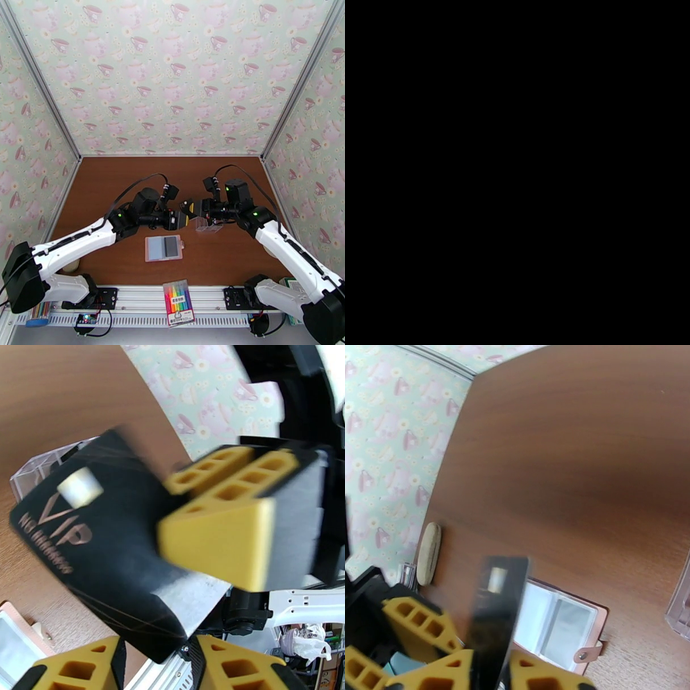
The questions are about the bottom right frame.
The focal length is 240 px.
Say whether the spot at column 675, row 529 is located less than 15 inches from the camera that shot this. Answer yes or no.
yes

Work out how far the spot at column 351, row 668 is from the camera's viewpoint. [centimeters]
8.6 centimeters

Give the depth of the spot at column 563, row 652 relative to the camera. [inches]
10.7 inches

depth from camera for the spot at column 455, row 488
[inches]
22.9 inches

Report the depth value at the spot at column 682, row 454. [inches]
9.0 inches

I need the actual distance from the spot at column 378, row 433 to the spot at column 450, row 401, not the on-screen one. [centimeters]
26.6 centimeters

